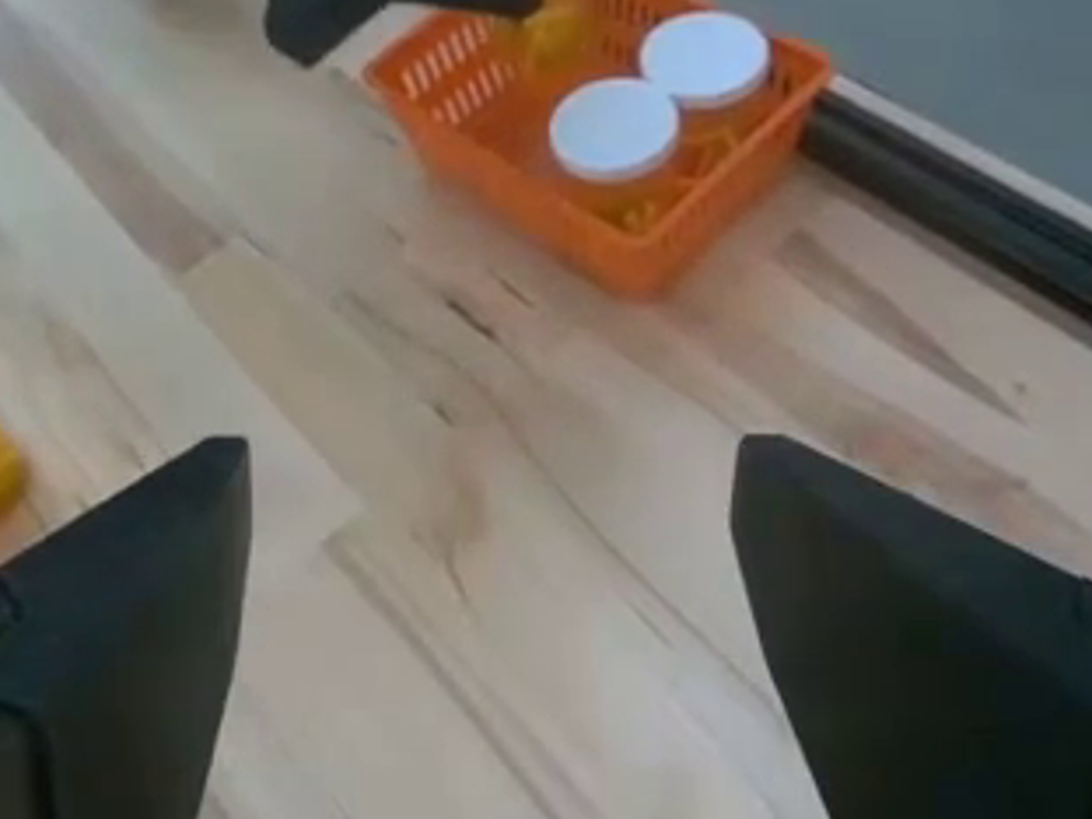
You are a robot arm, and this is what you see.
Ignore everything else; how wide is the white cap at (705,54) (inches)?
1.7 in

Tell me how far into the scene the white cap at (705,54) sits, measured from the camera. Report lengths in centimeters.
41.2 cm

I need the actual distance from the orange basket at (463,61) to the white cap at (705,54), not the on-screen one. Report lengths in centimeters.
11.4 cm

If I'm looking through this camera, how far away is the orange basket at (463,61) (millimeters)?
491 mm

